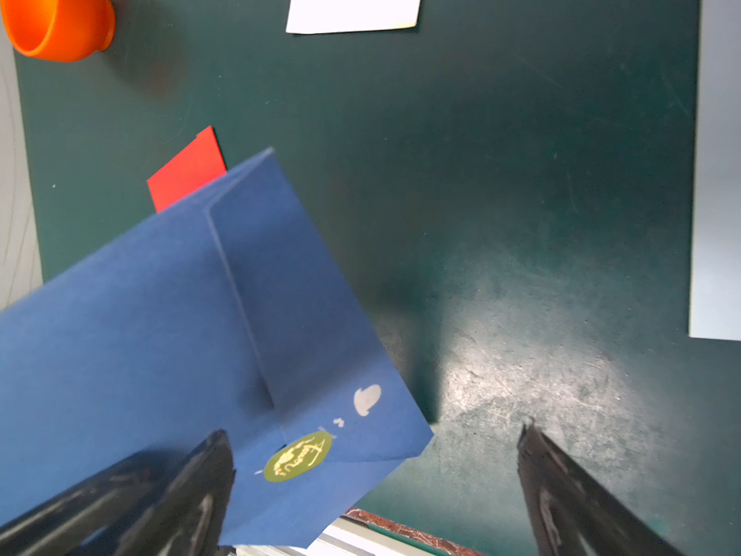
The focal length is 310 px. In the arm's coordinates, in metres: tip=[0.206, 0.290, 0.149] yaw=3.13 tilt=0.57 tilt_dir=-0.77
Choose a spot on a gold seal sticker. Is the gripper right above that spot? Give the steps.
Gold seal sticker: at (298, 457)
Where the gripper would land: (453, 335)
Error right in the image ~ -0.044 m
Error up in the image ~ -0.027 m
Image right, in the arm's axes = (cos(yaw), sin(yaw)) = (cos(3.13), sin(3.13)) = (-1.000, 0.012)
Image up, in the arm's axes = (-sin(yaw), cos(yaw)) = (-0.012, -1.000)
Move = error right * image right + error up * image up = -0.044 * (-1.000, 0.012) + (-0.027) * (-0.012, -1.000) = (0.044, 0.026) m
New position = tip + move = (0.206, 0.290) + (0.044, 0.026) = (0.250, 0.316) m
Distance to move = sqrt(0.044**2 + 0.026**2) = 0.051 m
Lined up (within 0.02 m)? 0.051 >= 0.02, so no
